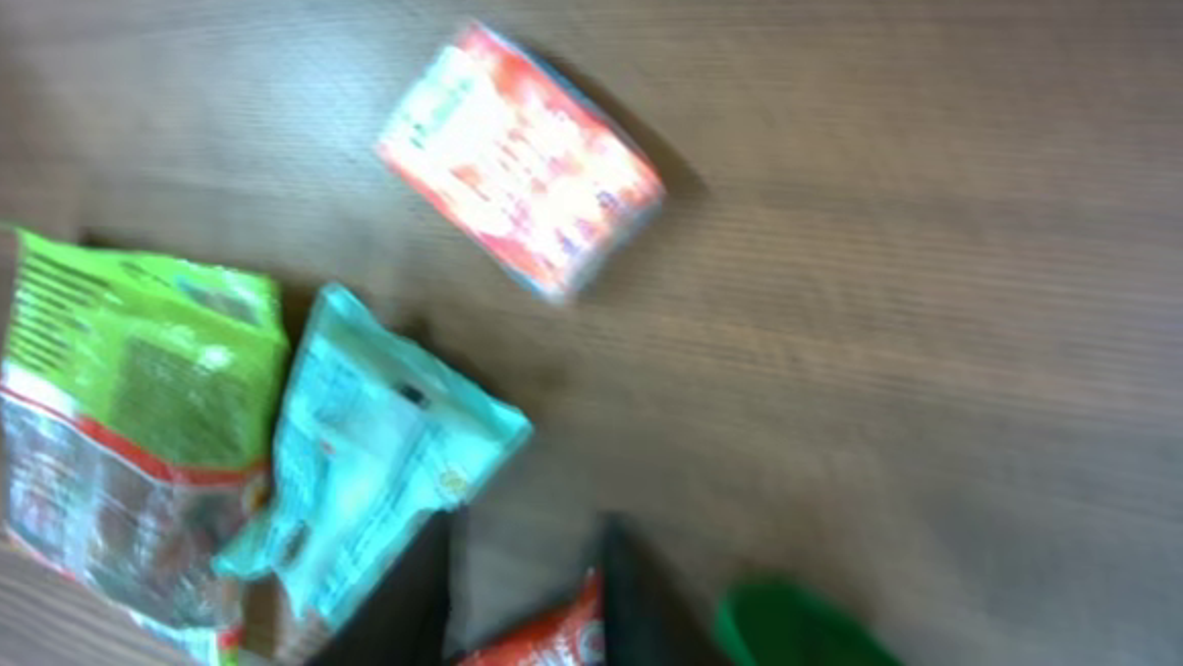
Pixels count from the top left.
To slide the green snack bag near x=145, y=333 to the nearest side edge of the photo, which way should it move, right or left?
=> left
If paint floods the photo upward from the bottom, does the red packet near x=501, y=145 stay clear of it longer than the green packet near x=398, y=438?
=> yes
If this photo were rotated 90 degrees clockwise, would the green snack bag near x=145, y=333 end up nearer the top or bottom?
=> top
